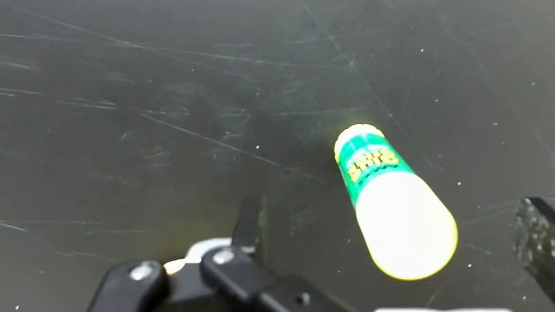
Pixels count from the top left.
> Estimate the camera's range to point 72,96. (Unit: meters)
0.256 meters
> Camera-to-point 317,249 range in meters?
0.280 meters
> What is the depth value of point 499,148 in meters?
0.259 meters
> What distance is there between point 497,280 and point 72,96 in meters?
0.276 meters
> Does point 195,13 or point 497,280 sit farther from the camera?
Point 497,280
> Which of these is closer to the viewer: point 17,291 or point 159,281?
Point 159,281
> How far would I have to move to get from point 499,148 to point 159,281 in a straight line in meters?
0.220 meters
